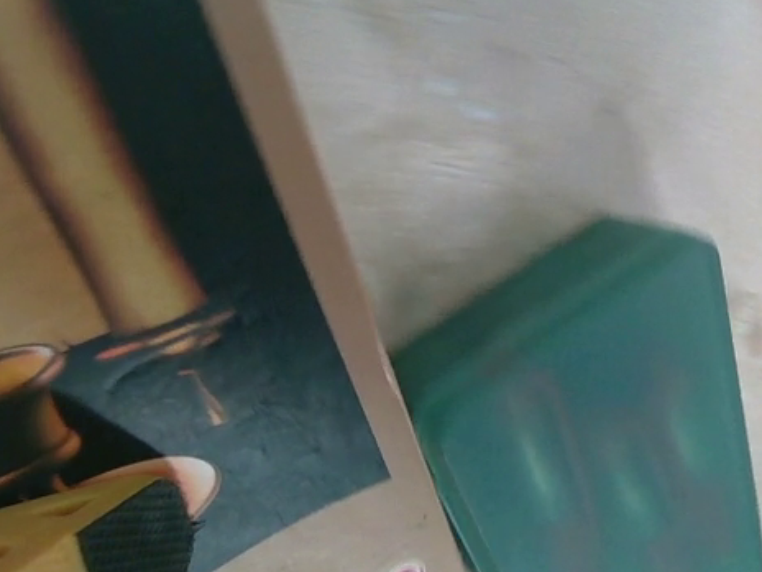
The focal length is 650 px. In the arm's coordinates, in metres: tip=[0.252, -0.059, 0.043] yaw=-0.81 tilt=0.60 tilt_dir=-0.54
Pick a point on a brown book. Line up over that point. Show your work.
Brown book: pixel (122, 280)
Spot straight below the gripper: (423, 434)
Offset right in the image ≈ -0.040 m
Offset up in the image ≈ 0.032 m
Image right, in the arm's axes = (cos(yaw), sin(yaw)) = (cos(-0.81), sin(-0.81)) = (0.689, -0.724)
Image up, in the arm's axes = (-sin(yaw), cos(yaw)) = (0.724, 0.689)
Move = offset right × image right + offset up × image up = -0.040 × (0.689, -0.724) + 0.032 × (0.724, 0.689) = (-0.004, 0.051) m
Goal = tip + move = (0.252, -0.059) + (-0.004, 0.051) = (0.248, -0.008) m
Length of the move = √((-0.004)² + 0.051²) = 0.051 m
Lined up before moving (within 0.02 m)? 0.051 ≥ 0.02, so no
